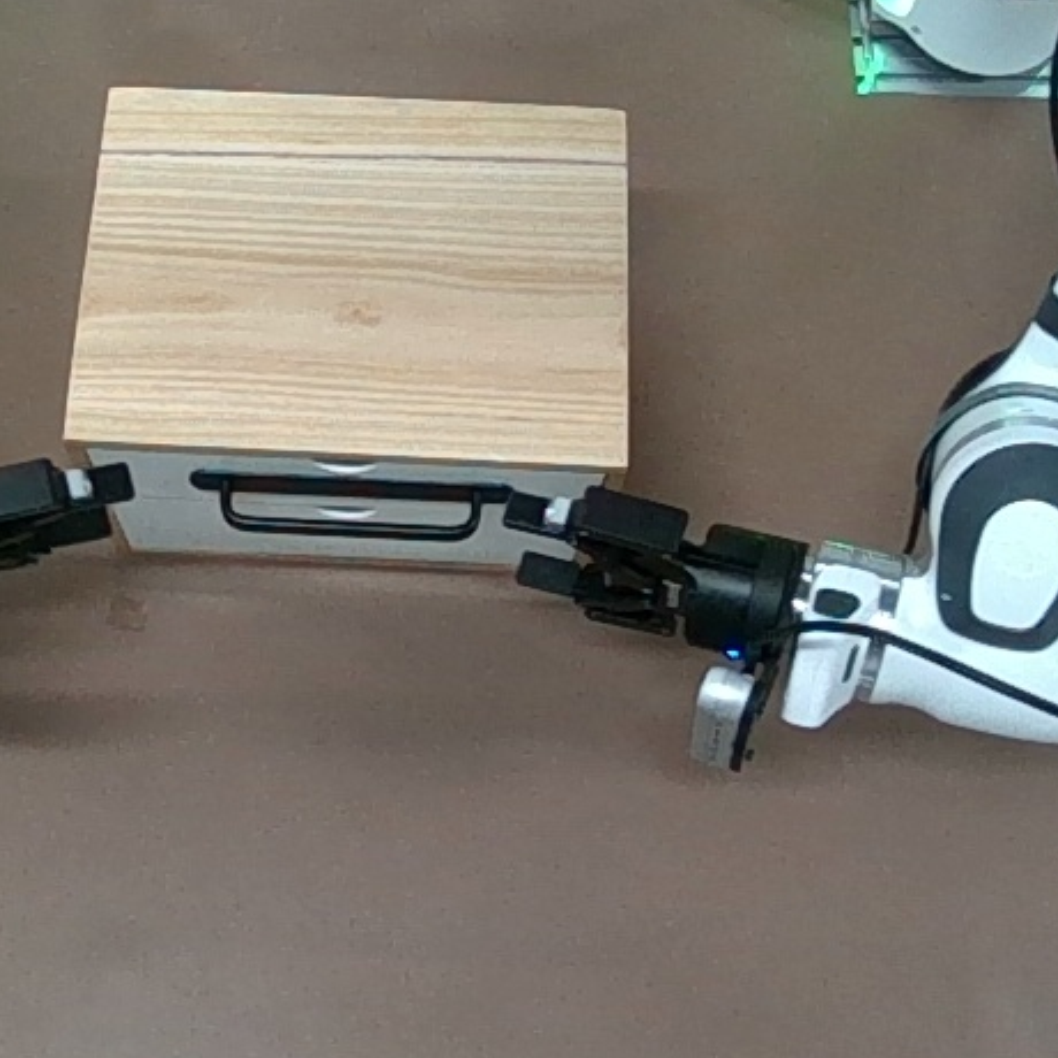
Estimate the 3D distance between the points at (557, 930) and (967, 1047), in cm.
28.1
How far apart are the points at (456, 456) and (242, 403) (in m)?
0.136
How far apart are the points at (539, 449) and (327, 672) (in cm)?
26.8
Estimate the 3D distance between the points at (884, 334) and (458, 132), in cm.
41.3
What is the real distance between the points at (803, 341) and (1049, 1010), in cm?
52.2
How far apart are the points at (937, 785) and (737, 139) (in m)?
0.548
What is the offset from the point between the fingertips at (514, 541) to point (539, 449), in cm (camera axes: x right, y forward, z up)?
1.6, 0.3, 5.7
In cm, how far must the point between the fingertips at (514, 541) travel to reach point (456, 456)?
6.3
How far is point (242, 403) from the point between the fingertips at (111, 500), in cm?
10.3
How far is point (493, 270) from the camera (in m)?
0.959
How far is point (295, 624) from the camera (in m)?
1.109
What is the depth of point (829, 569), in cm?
82.6
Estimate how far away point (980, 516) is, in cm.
76.3
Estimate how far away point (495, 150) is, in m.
0.987
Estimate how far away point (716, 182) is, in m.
1.233
